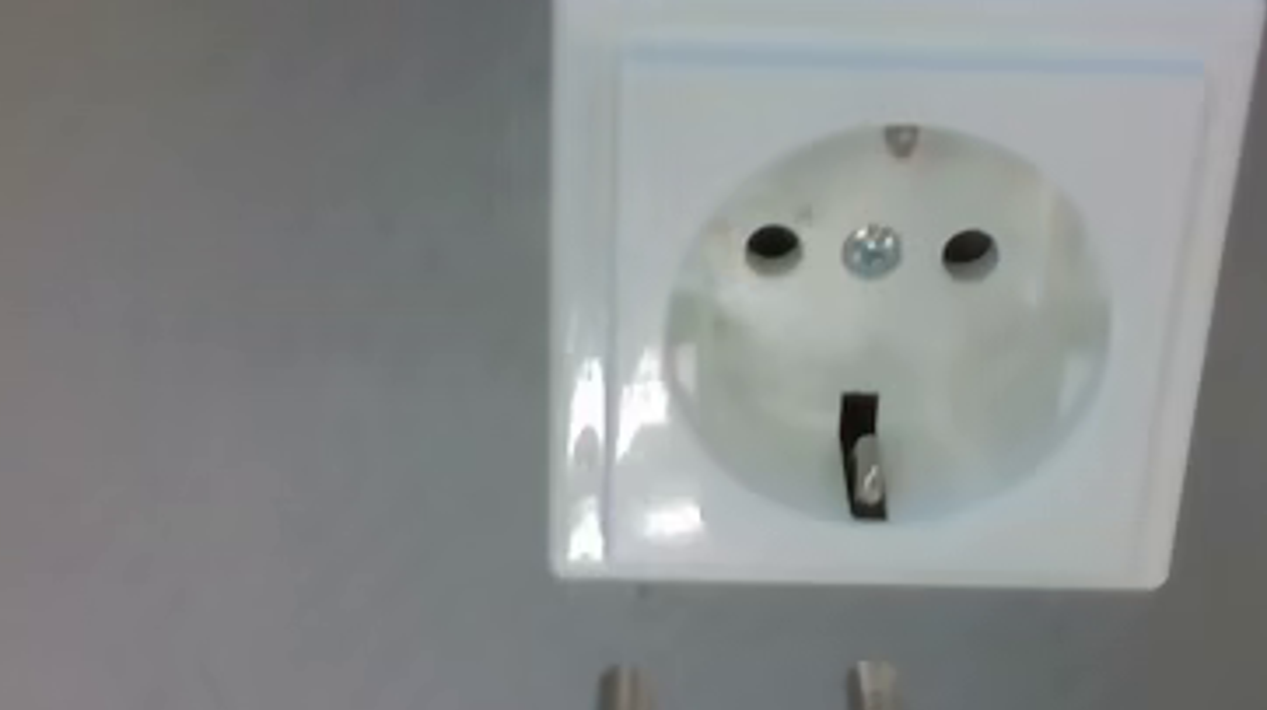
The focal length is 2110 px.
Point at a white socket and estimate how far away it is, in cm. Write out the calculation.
Pixel: (897, 103)
Opposite edges: (554, 203), (1222, 221)
Apparent size = √((1222 - 554)² + (221 - 203)²) = 668 px
Physical size ≈ 6.0 cm
Distance from the camera = focal length × physical size / apparent size = 2110 × 6.0 / 668 = 19.0 cm
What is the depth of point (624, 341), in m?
0.191
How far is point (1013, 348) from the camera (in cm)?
20.5
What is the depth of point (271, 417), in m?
0.252
